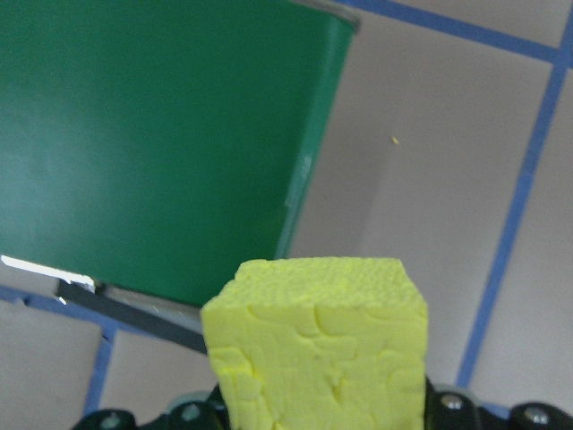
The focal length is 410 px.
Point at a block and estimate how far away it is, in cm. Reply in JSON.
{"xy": [318, 336], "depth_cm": 10.5}
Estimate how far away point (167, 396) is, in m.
0.28
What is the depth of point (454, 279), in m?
0.27
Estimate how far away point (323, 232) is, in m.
0.27
